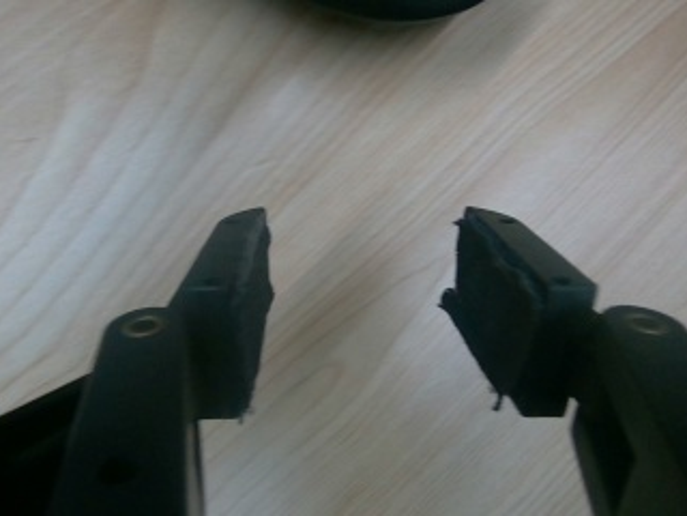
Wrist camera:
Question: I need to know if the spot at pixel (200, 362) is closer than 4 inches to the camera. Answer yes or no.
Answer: Yes

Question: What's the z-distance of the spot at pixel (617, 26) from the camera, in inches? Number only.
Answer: 6.4

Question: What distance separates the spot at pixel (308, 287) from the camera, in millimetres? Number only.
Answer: 152

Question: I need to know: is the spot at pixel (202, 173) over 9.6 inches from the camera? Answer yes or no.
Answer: No

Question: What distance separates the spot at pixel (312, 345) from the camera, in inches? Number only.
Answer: 6.0

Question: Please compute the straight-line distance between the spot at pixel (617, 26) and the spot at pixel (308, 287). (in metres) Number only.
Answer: 0.140

